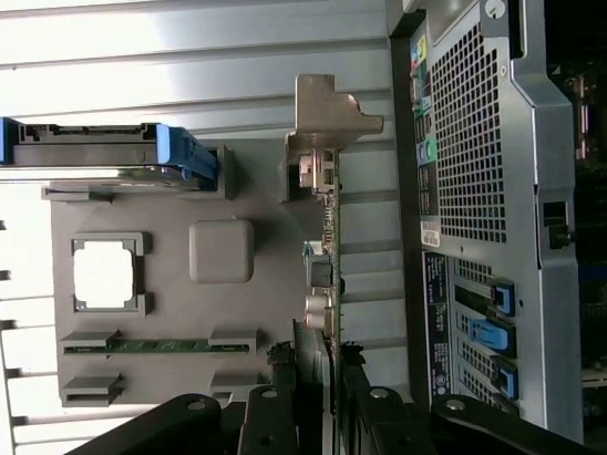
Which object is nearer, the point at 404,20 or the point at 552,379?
the point at 552,379

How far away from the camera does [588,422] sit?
337mm

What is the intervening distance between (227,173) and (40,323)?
19.9 cm

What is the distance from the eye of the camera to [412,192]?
1.087 feet

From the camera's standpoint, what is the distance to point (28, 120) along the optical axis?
33.7cm

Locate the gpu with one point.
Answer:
[328, 264]

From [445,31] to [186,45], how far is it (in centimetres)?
19.3

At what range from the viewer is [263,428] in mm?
87

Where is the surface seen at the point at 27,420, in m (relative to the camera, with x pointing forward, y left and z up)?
(0.347, 0.227, -0.159)

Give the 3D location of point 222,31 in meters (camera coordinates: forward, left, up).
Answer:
(0.338, 0.063, 0.152)

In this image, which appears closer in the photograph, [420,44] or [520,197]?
[520,197]

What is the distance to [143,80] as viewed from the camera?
0.339 metres

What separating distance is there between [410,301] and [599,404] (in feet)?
0.552

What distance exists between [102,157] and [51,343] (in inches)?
9.11

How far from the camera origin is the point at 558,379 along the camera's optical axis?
184 millimetres

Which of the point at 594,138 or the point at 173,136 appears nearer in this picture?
the point at 173,136

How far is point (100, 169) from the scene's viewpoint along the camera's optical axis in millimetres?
189

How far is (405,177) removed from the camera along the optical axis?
0.331 m
